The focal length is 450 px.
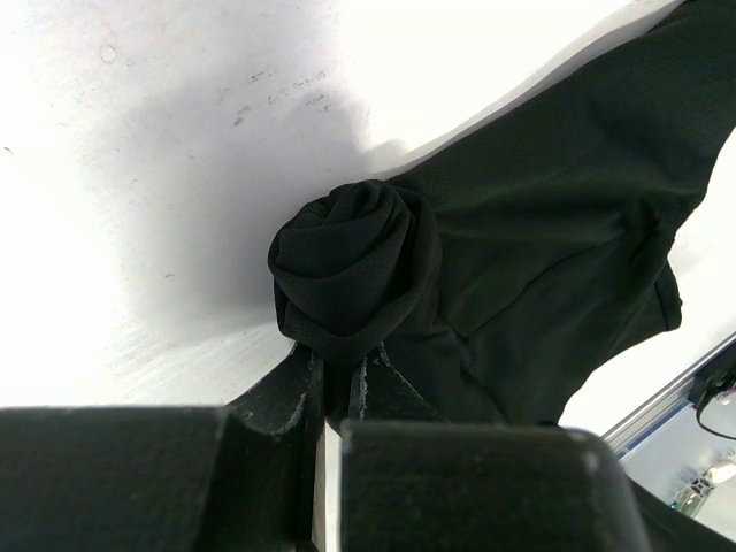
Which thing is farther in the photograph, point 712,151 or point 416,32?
point 712,151

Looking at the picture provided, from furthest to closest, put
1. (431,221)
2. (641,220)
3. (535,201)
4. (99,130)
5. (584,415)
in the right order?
(584,415) > (641,220) > (535,201) > (431,221) > (99,130)

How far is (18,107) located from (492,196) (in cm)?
13.4

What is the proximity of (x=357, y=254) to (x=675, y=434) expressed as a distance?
1.902 ft

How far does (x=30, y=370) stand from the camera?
0.122m

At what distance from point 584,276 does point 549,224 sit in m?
0.050

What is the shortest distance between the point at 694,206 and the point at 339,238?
0.188m

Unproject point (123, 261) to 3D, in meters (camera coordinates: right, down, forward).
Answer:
(-0.064, -0.005, 0.118)

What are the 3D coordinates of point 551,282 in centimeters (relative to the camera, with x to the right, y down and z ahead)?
(8.5, 0.2, 20.5)

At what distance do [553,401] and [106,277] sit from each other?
0.776 feet

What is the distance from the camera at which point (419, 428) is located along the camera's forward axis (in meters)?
0.033

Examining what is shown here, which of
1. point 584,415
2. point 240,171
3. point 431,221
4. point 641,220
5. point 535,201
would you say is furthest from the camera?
point 584,415

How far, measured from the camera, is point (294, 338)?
123mm

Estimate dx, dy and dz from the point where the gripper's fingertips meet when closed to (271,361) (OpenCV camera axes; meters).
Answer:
(-0.028, 0.012, 0.014)

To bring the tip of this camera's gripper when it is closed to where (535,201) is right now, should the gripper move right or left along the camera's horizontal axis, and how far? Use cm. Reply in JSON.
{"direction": "right", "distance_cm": 7.0}

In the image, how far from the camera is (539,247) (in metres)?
0.187

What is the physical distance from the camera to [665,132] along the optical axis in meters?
0.175

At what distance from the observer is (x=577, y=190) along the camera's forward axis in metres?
0.176

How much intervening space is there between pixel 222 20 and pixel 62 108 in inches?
1.55

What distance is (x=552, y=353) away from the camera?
0.234m

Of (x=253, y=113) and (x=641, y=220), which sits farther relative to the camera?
(x=641, y=220)

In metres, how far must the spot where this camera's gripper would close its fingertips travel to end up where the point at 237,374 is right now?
0.043

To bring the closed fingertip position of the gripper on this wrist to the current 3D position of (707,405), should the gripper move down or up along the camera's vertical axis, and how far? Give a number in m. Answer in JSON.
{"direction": "down", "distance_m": 0.115}

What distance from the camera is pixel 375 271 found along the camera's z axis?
125 millimetres

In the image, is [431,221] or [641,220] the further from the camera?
[641,220]

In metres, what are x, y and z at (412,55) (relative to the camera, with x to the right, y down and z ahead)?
(0.013, -0.062, 0.125)

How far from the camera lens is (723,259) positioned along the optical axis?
314 mm
